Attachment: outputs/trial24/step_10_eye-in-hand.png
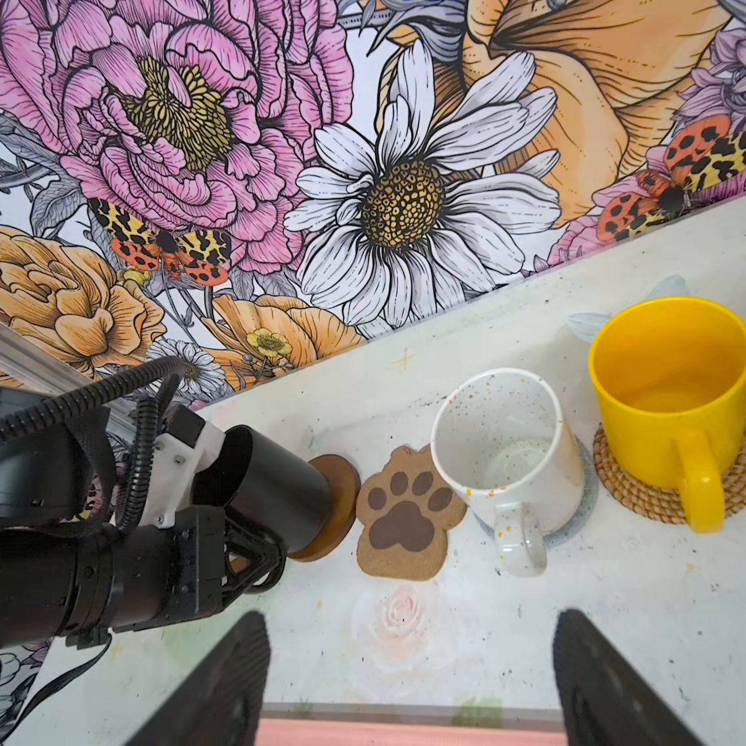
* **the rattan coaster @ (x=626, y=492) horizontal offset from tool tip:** right 0.160 metres
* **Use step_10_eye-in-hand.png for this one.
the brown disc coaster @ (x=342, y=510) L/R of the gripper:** left
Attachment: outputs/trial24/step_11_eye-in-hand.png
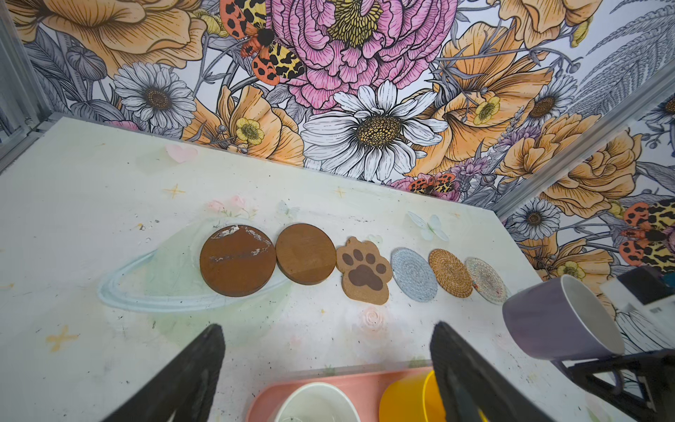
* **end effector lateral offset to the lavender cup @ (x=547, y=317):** right 0.275 metres
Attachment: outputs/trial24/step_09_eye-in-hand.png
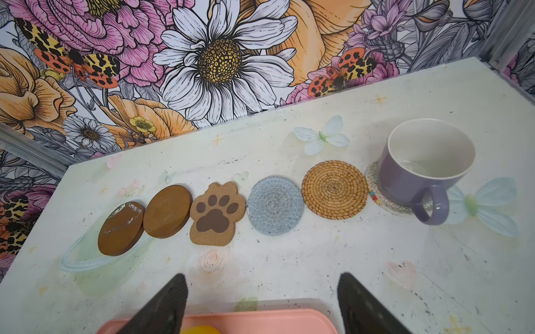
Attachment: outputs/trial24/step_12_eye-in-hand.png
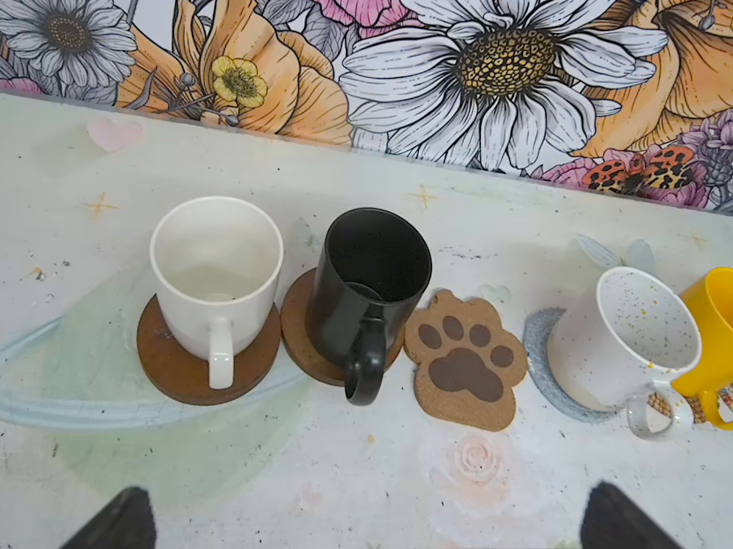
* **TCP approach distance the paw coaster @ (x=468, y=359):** 0.283 metres
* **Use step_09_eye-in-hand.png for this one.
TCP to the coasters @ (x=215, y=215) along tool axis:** 0.229 metres
